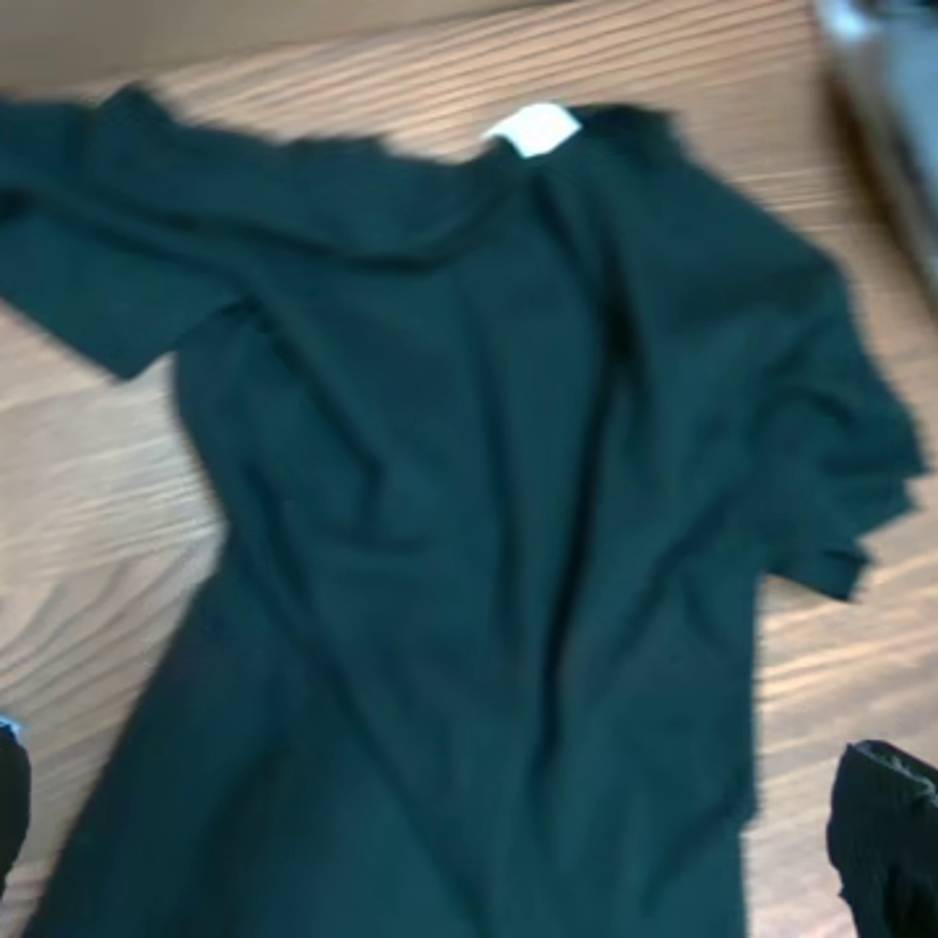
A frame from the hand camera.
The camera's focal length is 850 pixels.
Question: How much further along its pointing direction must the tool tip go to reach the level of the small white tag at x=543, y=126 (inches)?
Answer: The small white tag at x=543, y=126: 15.9 inches.

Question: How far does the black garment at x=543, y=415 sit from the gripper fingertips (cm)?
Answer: Approximately 36.8 centimeters.

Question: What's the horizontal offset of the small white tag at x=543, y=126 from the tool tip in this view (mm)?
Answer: Probably 57 millimeters right.

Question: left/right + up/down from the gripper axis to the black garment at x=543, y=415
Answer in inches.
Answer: Move 2.3 inches right and 3.9 inches down.

